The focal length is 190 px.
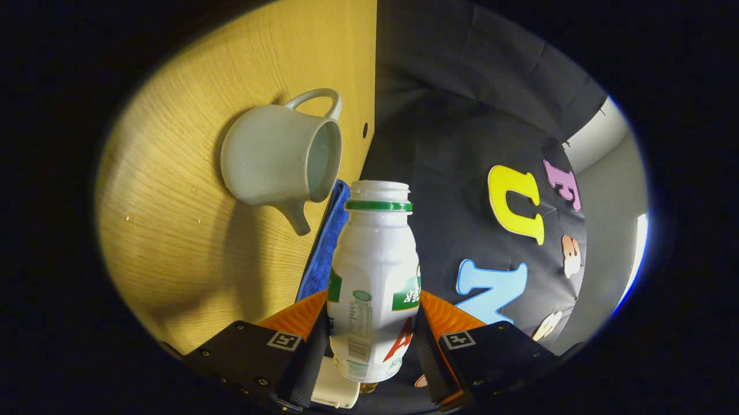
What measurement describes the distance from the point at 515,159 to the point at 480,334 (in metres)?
0.81

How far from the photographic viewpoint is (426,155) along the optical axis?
1.871 ft

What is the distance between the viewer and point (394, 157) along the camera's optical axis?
22.90 inches

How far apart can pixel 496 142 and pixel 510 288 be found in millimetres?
628

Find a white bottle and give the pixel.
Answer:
(374, 282)

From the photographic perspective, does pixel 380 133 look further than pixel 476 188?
Yes

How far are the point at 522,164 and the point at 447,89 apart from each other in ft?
1.59

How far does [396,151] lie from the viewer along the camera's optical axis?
58.7 cm

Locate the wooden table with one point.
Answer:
(173, 242)

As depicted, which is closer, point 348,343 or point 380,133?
point 348,343

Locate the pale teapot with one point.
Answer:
(280, 161)

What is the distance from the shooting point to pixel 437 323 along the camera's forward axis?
0.08 metres

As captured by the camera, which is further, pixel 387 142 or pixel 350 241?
pixel 387 142

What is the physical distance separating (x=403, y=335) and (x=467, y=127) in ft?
2.60

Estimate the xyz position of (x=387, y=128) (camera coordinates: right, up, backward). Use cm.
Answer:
(6.2, 35.4, -61.7)

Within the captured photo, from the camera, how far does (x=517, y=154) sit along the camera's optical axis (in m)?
0.56

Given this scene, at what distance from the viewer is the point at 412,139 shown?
1.954 ft

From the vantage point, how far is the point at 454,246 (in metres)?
0.46

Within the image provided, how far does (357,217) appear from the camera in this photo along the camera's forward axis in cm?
9.4

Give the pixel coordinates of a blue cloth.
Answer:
(323, 253)

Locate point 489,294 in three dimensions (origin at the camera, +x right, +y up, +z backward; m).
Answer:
(0.336, -0.267, -0.387)
